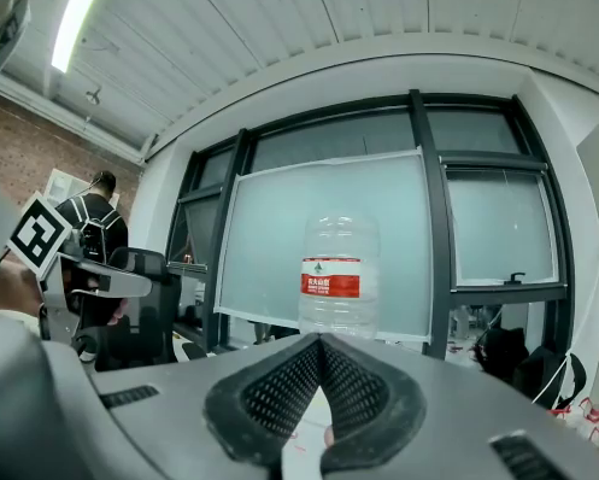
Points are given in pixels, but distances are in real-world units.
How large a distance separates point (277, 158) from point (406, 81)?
122.4 centimetres

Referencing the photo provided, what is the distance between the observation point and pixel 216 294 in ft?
4.777

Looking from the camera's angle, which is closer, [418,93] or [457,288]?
[457,288]

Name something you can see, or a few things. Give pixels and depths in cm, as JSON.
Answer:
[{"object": "bottle", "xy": [339, 274], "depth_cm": 43.1}]

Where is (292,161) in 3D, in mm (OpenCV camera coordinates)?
(-72, -673, 1496)

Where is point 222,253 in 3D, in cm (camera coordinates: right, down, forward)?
(-65.7, 11.6, 151.9)

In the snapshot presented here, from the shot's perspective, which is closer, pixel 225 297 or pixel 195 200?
pixel 225 297

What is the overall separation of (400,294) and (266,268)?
0.904 meters

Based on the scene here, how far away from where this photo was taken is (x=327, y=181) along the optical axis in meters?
1.239

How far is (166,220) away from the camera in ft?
6.089

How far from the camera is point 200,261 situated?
1677 millimetres

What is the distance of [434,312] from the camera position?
73.9 centimetres

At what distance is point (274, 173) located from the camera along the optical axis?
148.0cm

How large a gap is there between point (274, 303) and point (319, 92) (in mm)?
1646

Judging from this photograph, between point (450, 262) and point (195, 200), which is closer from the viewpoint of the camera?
point (450, 262)

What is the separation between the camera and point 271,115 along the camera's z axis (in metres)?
1.511

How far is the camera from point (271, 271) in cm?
129.4

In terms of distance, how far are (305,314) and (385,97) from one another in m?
1.620
